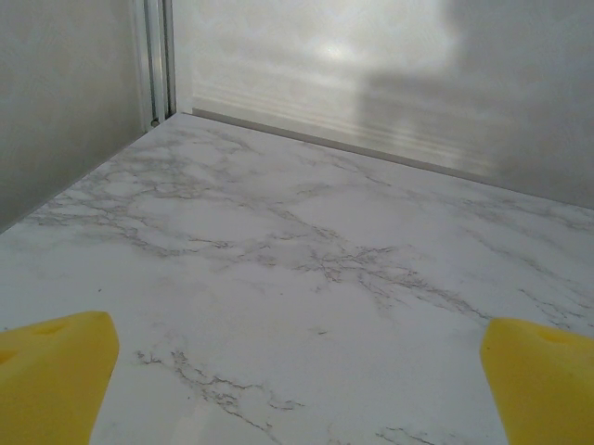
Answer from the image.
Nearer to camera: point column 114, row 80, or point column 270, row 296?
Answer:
Point column 270, row 296
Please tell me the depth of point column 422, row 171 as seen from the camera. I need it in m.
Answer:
0.442 m
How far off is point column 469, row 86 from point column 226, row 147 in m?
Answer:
0.290 m
